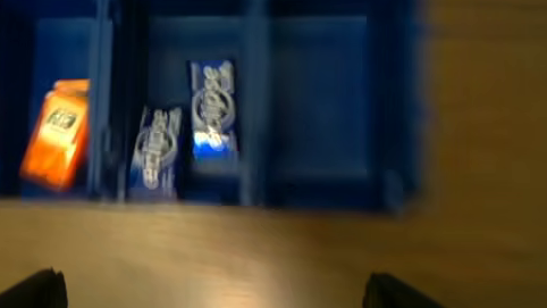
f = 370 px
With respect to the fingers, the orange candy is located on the left.
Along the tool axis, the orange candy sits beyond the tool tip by 6.4 inches.
